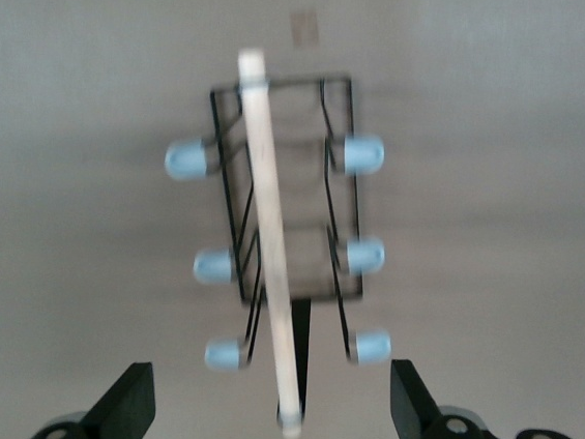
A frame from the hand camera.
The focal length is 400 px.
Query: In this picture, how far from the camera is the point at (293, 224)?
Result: 16 in
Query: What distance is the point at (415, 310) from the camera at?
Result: 17 in
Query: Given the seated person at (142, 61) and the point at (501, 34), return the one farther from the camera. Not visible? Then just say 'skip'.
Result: skip
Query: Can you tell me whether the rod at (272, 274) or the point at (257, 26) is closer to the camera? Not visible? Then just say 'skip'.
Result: The rod at (272, 274)
